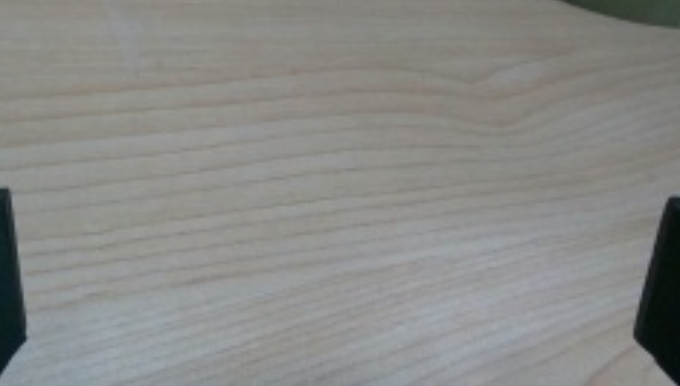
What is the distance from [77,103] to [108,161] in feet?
0.090

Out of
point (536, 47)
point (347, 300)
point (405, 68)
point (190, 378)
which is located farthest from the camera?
point (536, 47)

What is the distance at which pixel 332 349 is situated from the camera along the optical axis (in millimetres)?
142

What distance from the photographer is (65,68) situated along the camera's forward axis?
19.1 centimetres

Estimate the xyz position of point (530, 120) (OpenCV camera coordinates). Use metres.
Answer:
(0.065, -0.025, 0.228)

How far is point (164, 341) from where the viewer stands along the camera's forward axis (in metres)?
0.133

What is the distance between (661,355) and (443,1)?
21.7cm

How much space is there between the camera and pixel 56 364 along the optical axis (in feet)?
0.405

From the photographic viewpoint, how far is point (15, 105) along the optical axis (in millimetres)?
174

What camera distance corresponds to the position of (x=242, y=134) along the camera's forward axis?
187 mm

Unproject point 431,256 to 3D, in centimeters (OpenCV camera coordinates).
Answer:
(2.3, 1.7, 17.0)

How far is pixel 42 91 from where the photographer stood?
0.593 feet

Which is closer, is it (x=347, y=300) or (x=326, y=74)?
(x=347, y=300)

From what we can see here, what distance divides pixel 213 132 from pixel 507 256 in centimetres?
9.0

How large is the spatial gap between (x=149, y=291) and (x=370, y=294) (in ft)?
0.174

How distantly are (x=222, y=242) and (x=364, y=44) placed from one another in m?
0.115

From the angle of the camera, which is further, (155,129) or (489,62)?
(489,62)

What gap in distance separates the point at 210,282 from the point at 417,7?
0.172 meters

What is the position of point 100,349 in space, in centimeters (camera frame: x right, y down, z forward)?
(-5.0, 3.3, 12.8)

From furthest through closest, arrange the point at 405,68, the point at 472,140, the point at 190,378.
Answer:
1. the point at 405,68
2. the point at 472,140
3. the point at 190,378

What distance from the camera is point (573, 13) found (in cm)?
30.2

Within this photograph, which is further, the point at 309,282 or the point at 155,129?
the point at 155,129

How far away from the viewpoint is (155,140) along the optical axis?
0.581 ft
